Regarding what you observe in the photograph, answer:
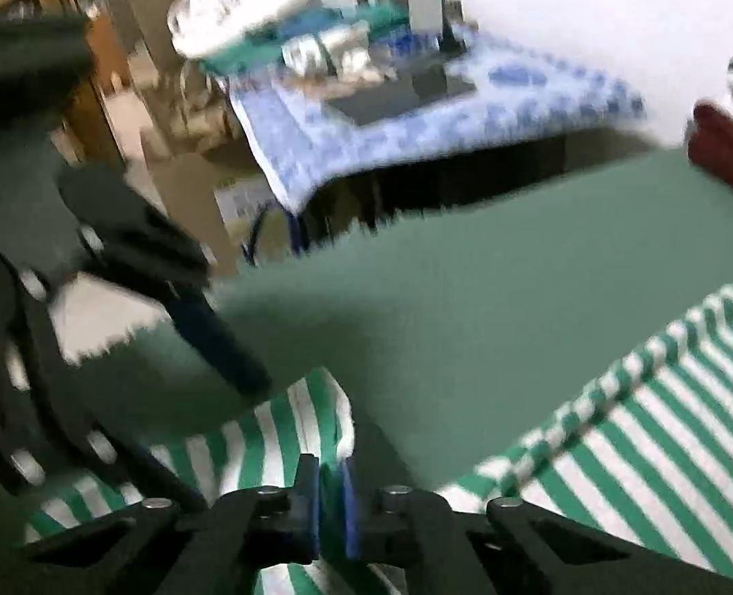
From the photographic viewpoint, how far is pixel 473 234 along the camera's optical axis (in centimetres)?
32.5

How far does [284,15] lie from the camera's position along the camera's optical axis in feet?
2.667

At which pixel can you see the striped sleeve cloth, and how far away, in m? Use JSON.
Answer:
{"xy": [293, 432], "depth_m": 0.211}

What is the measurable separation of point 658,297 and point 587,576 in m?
0.250

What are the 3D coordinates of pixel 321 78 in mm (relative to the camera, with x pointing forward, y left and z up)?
(613, 54, 288)

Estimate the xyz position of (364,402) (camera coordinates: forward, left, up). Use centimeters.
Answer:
(23.5, 0.1, -4.9)

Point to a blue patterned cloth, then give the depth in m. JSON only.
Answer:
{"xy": [426, 134], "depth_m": 0.469}

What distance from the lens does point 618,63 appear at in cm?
60.0

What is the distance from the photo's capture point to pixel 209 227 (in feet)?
4.448

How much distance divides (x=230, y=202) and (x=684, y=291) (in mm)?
1226

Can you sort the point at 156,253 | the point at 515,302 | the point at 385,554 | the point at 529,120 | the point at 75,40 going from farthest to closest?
the point at 529,120 → the point at 515,302 → the point at 156,253 → the point at 75,40 → the point at 385,554

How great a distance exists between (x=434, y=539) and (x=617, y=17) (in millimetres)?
733

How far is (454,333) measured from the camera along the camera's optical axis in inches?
10.28

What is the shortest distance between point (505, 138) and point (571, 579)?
47.8cm

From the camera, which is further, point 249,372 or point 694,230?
point 694,230

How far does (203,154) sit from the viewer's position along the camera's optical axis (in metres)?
1.204

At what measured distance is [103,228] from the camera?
0.192 m

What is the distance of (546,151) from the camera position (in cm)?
66.2

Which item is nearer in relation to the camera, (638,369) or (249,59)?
(638,369)
